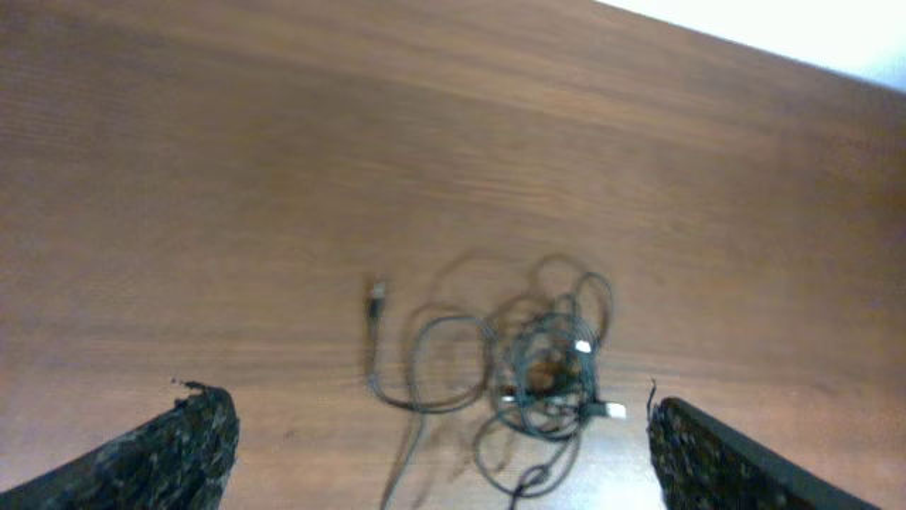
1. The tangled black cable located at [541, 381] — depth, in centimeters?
42.3 cm
